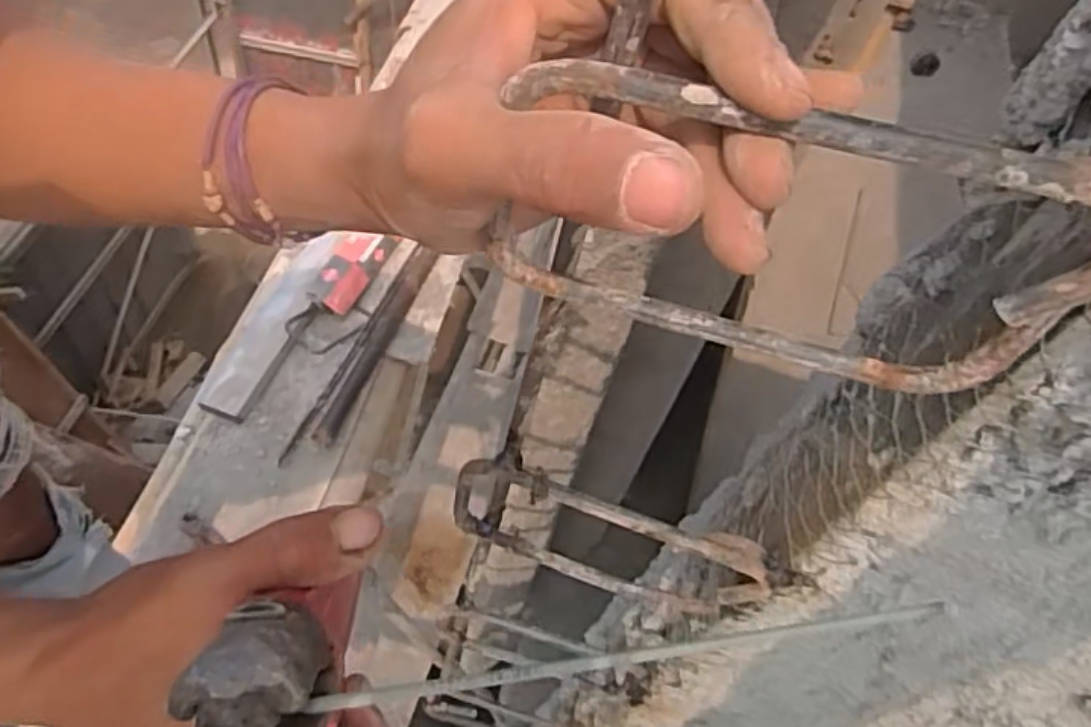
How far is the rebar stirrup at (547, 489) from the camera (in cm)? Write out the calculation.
Edge pixels: (455, 489), (772, 592)
Physical span ~ 16.1 cm
Apparent span = sqrt((772 - 455)**2 + (592 - 489)**2) = 333 px
Focal length ~ 840 px
Depth = focal length * physical span / apparent span = 840 * 16.1 / 333 = 40.6 cm
